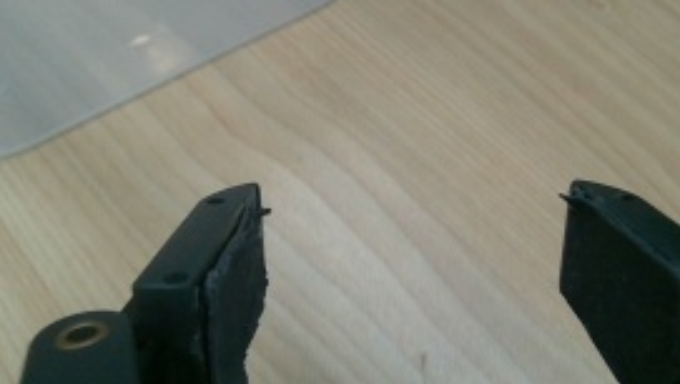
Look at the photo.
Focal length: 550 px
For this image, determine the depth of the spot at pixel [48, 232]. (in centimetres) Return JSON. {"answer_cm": 16.1}
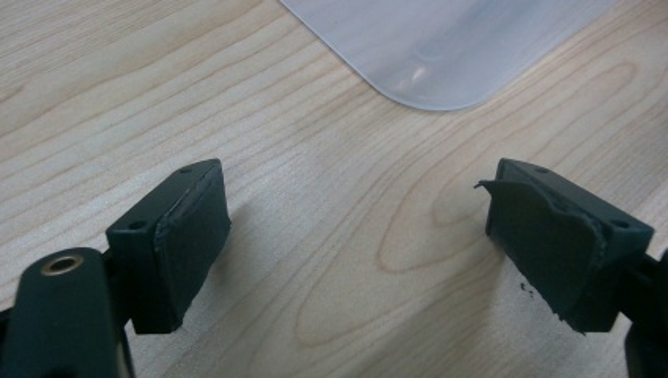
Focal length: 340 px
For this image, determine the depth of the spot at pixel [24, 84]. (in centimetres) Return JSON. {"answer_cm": 12.7}
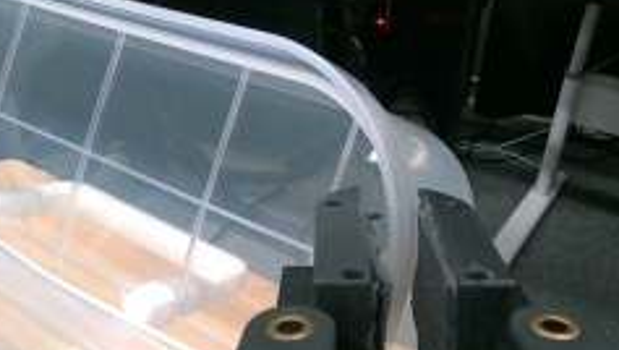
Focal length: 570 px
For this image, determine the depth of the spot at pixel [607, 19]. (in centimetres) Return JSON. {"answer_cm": 141.8}
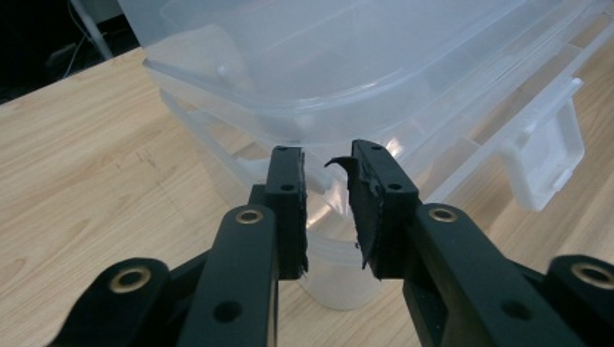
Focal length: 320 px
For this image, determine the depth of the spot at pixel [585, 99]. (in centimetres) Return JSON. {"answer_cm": 33.9}
